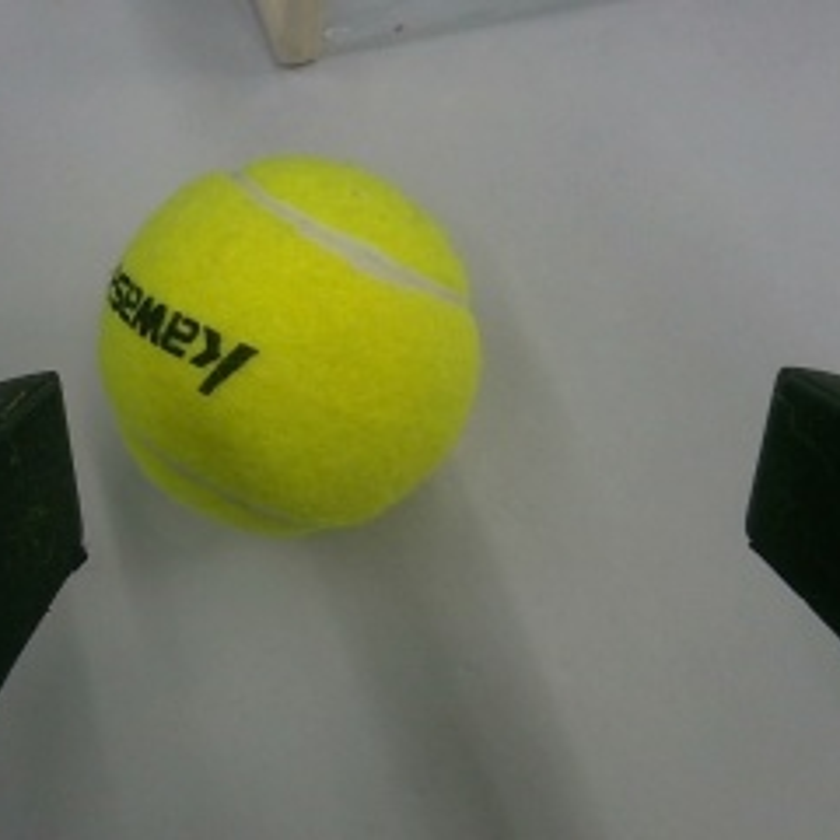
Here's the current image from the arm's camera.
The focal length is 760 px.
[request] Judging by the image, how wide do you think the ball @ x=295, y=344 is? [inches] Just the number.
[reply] 2.4
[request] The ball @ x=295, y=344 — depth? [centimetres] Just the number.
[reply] 11.0
